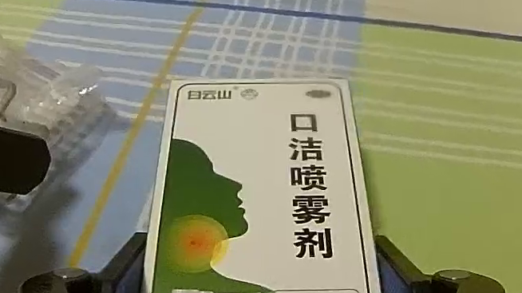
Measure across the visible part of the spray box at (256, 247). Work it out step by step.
Physical span: about 4.9 cm
Edges: (149, 243), (374, 253)
Span in the image = sqrt((374 - 149)^2 + (253 - 243)^2) = 225 px
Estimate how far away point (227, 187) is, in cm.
13.9
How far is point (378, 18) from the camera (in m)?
0.26
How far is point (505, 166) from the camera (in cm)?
20.1
